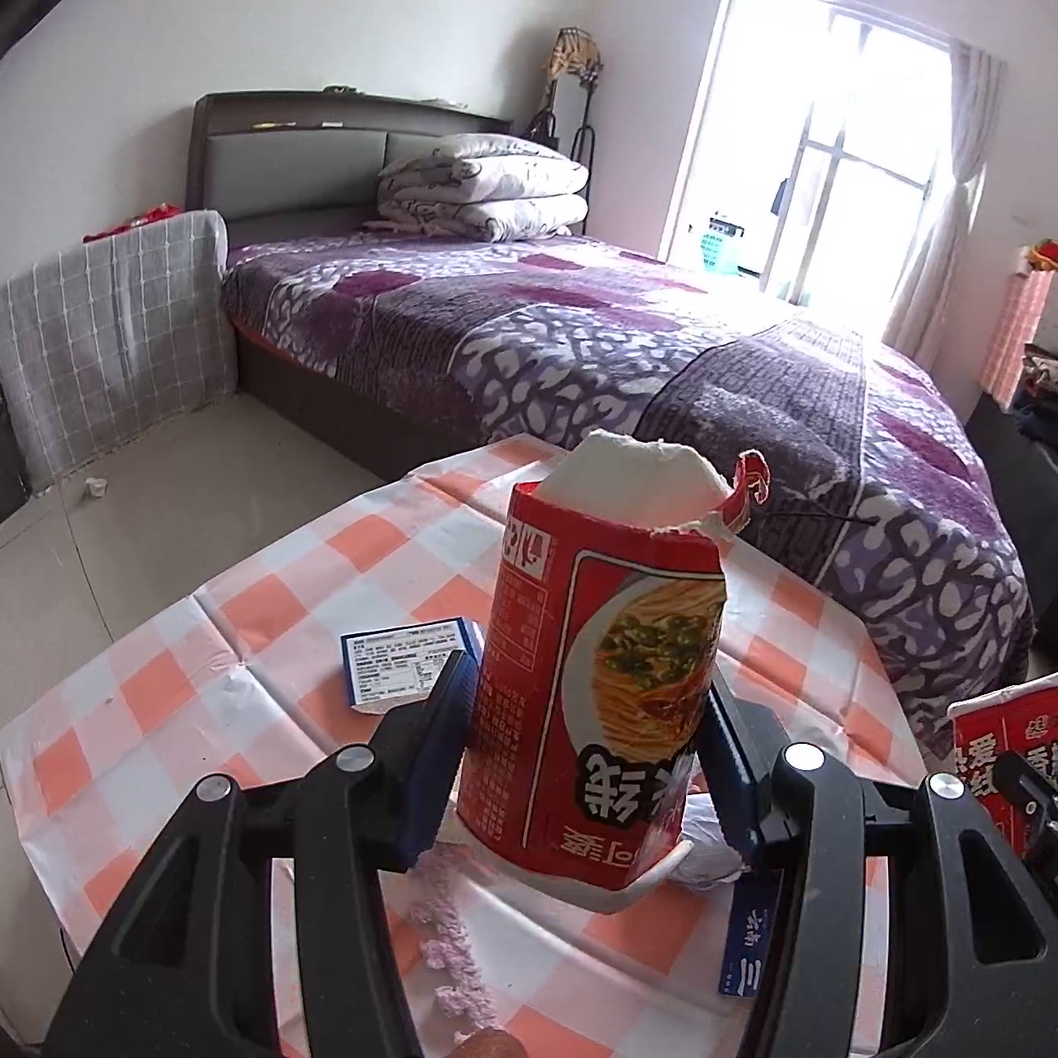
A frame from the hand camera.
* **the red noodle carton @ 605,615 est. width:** 4 cm
